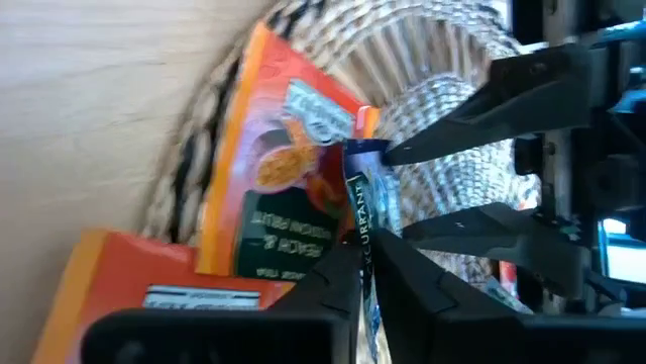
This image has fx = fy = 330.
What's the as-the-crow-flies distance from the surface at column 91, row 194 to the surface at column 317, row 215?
~0.069 m
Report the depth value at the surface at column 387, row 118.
~0.158 m
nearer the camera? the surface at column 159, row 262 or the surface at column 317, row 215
The surface at column 159, row 262
